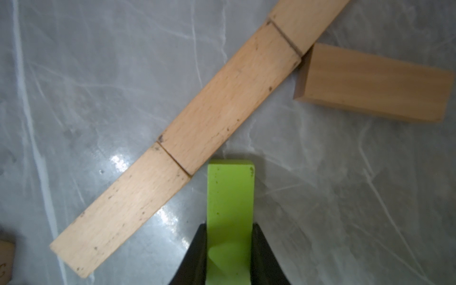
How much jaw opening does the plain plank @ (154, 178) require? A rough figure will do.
24 millimeters
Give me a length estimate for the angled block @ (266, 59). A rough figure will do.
74 millimeters
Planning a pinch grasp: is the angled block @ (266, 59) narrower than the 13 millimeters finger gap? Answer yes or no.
no
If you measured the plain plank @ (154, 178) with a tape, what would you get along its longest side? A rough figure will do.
75 millimeters
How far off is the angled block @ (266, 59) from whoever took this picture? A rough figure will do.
75 millimeters
